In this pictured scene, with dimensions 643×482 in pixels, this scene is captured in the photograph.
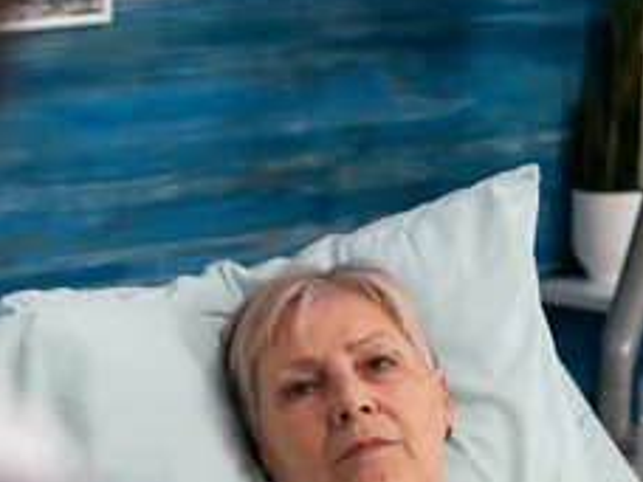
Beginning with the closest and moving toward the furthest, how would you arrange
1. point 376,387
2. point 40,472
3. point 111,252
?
point 40,472
point 376,387
point 111,252

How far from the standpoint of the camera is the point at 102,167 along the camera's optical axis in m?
3.03

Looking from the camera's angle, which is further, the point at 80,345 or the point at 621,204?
the point at 621,204

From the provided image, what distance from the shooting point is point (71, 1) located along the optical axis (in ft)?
9.65

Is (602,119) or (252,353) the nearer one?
(252,353)

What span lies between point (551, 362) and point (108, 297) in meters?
0.59

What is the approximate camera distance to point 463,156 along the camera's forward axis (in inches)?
134

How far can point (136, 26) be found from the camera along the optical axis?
3.02 metres

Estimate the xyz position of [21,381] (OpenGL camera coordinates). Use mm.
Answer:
(-328, -154, -2593)

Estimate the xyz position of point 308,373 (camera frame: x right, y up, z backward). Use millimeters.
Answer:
(-14, -144, -2590)

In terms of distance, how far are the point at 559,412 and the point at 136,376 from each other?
0.58m

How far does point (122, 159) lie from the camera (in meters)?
3.05

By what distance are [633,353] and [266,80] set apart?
62 cm

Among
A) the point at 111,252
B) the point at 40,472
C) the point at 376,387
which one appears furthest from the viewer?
the point at 111,252

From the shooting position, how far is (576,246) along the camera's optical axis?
350 cm

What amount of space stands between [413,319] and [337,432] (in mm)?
194

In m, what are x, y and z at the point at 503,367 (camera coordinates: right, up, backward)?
(0.22, -0.15, -2.89)

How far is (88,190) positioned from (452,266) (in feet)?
1.56

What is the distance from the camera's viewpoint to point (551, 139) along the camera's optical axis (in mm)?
3503

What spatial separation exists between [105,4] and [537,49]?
76 centimetres

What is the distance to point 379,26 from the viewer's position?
3280 mm

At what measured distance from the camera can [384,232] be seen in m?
2.93

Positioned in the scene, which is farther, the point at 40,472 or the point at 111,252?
the point at 111,252
